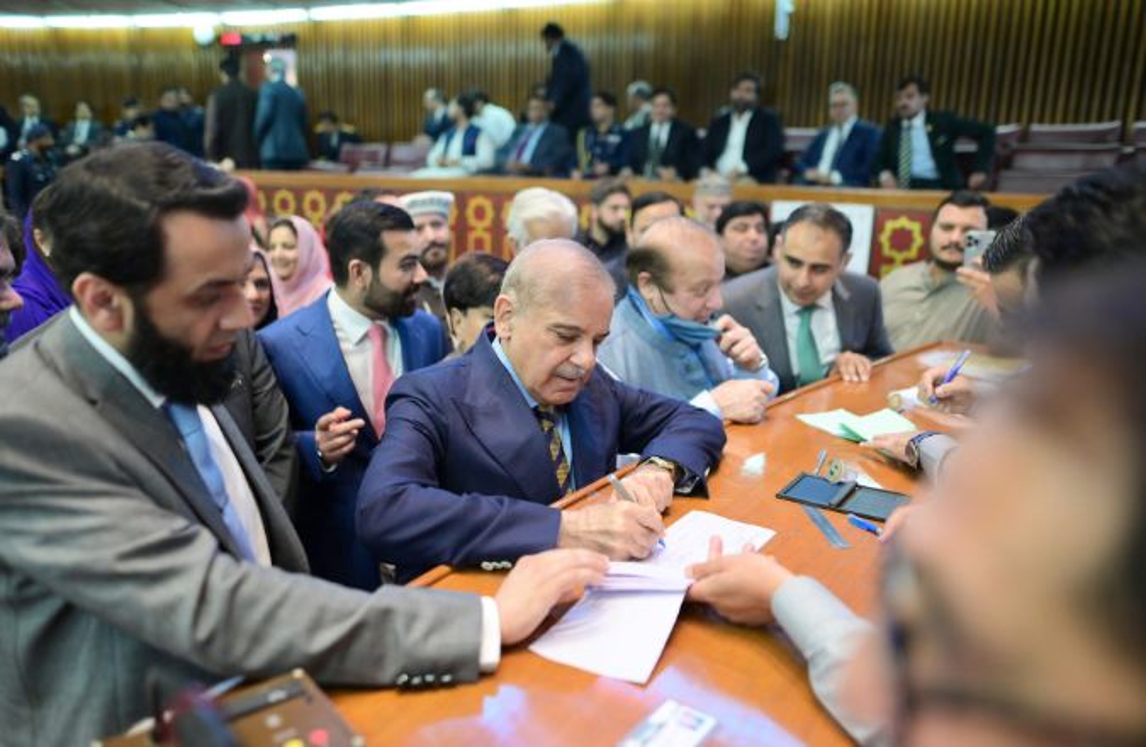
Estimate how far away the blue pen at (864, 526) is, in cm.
174.1
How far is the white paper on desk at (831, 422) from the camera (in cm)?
255.3
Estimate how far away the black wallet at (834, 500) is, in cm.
189.5
